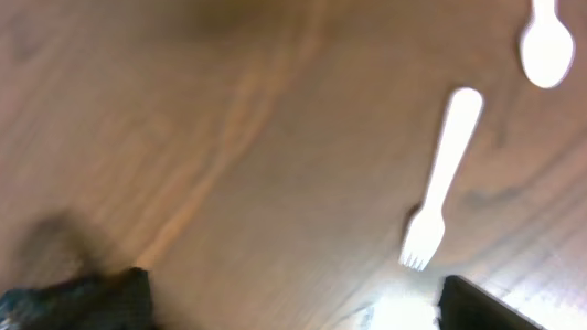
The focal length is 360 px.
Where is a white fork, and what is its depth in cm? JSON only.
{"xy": [426, 224], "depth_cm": 30.8}
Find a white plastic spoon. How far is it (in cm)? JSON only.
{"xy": [546, 39], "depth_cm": 28.2}
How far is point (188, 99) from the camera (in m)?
0.345
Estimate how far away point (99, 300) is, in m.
0.072
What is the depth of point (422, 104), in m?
0.303
